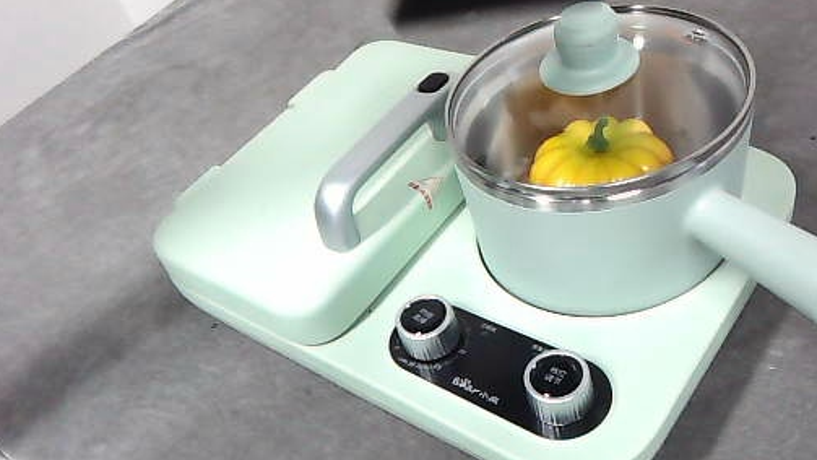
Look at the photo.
1. Can you estimate how wide the lid actually is? In millimeters, please. No need to be exact. Just the number.
97
2. What's the range from the camera to the lid? In millimeters, please. No need to be exact. Just the number.
359
3. The lid length? In millimeters, please. No need to be exact. Just the number.
153
